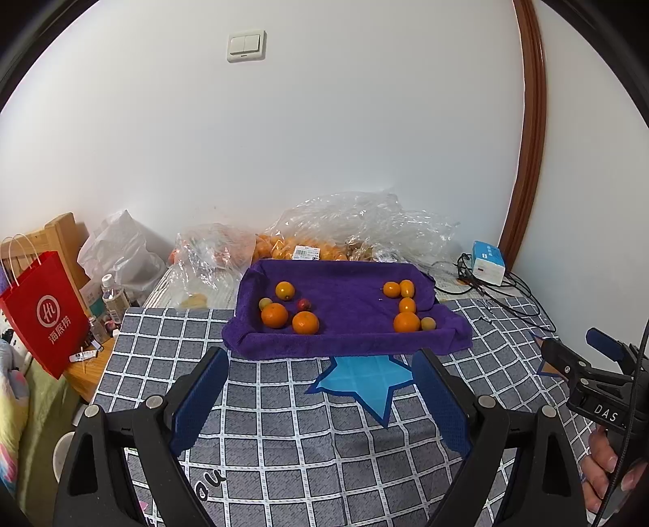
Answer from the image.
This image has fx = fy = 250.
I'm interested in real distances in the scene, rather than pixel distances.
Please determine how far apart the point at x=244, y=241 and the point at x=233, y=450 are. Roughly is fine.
40 cm
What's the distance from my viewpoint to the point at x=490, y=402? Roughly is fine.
6 cm
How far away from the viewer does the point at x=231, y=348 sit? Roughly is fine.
33 cm
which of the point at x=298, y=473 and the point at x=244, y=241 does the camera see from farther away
The point at x=244, y=241
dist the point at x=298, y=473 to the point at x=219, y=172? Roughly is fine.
61 cm
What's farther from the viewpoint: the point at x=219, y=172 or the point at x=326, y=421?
The point at x=219, y=172
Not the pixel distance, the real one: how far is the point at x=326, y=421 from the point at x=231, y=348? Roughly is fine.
16 cm
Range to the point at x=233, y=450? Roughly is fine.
21 cm
